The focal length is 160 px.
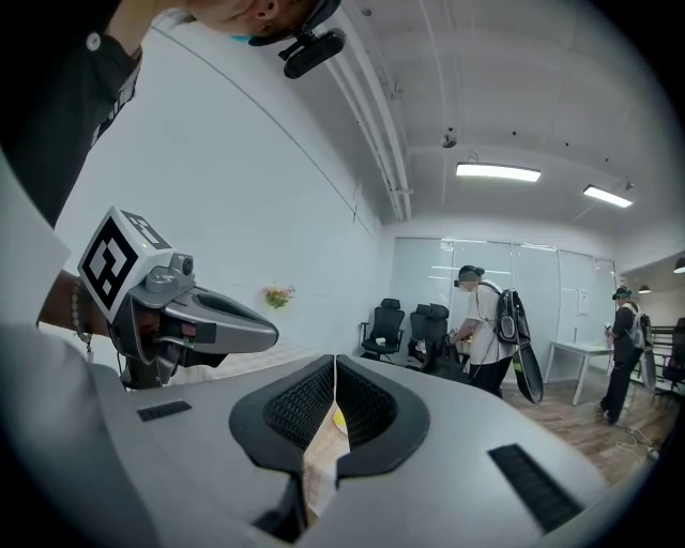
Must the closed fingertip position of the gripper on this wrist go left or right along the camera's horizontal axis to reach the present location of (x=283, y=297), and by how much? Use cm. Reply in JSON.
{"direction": "left", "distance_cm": 34.2}

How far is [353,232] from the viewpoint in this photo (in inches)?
76.76

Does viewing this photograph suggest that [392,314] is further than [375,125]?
Yes

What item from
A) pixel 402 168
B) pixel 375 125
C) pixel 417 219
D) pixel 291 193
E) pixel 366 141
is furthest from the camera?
pixel 417 219

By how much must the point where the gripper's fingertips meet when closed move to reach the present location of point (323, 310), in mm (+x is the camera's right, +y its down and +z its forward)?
(-167, 296, 1401)

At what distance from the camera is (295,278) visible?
3.858 ft

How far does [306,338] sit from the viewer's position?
1.313 meters

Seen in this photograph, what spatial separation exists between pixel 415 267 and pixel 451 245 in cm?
75.2

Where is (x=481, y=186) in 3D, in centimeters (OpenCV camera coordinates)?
(264.0, -166.7, 226.0)

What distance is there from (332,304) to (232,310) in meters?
1.496

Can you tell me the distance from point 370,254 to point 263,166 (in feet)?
6.419

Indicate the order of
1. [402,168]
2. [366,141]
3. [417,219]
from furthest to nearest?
[417,219], [366,141], [402,168]

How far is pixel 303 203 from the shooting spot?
117.6 cm

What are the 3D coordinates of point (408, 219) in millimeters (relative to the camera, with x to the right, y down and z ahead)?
(1260, -1038, 2842)

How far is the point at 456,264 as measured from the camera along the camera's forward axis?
7.975ft

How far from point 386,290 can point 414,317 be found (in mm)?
680

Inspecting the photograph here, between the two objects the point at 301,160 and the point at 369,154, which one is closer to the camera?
the point at 301,160

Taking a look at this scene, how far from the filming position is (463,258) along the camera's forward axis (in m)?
2.385

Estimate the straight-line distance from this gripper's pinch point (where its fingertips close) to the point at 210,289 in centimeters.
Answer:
83.9

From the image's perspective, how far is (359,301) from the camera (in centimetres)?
224.4

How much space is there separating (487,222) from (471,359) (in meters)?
2.579

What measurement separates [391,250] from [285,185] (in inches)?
91.01

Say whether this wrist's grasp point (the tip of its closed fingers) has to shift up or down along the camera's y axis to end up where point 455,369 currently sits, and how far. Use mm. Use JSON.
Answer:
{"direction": "down", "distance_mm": 745}

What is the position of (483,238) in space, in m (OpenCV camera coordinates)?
(2.477, -0.639, 2.253)

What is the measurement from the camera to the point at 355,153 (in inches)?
73.54

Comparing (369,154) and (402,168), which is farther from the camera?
(369,154)

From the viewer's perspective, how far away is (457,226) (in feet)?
8.125
